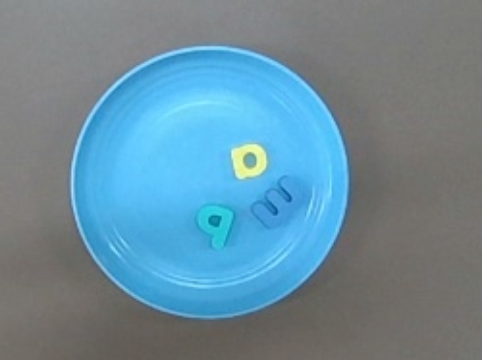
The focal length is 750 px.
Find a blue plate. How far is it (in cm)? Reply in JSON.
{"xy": [207, 185], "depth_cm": 54.7}
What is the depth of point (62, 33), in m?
0.532
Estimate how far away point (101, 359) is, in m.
0.580
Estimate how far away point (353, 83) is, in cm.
53.9
